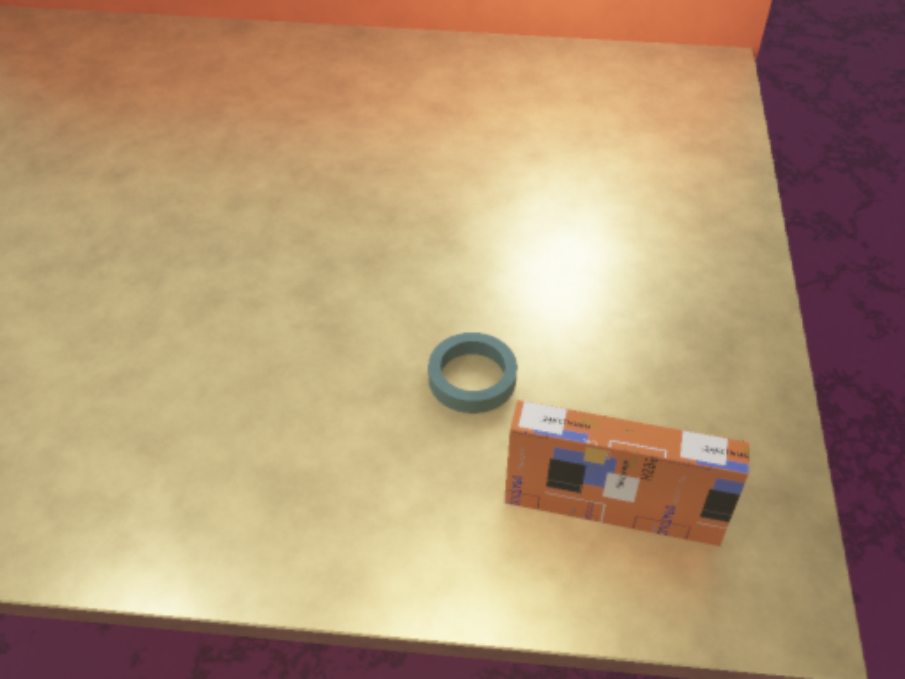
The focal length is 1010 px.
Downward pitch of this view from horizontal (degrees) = 48
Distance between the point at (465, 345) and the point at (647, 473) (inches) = 12
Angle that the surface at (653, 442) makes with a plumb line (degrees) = 90
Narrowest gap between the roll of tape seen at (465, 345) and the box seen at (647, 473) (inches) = 4
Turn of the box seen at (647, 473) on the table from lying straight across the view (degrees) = 13
